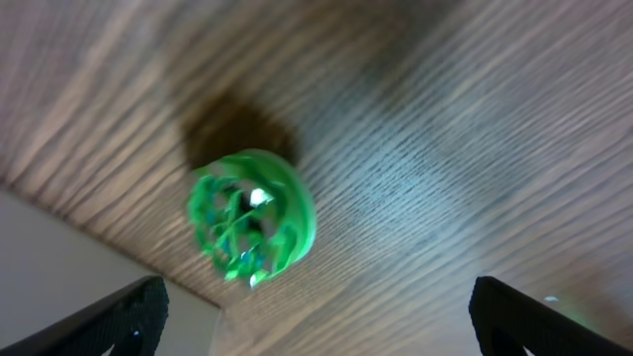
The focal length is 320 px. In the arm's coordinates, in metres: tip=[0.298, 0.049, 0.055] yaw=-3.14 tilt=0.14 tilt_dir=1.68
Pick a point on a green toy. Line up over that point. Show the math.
Green toy: pixel (251, 204)
Going straight down, the gripper lands at: (312, 223)
Error right in the image ≈ -0.022 m
Error up in the image ≈ 0.011 m
Image right, in the arm's axes = (cos(yaw), sin(yaw)) = (cos(-3.14), sin(-3.14)) = (-1.000, -0.002)
Image up, in the arm's axes = (-sin(yaw), cos(yaw)) = (0.002, -1.000)
Move = error right × image right + error up × image up = -0.022 × (-1.000, -0.002) + 0.011 × (0.002, -1.000) = (0.022, -0.011) m
Target = tip + move = (0.298, 0.049) + (0.022, -0.011) = (0.320, 0.038) m
Distance to move = √(0.022² + (-0.011)²) = 0.025 m
Lined up before the move (within 0.02 m)? 0.025 ≥ 0.02, so no
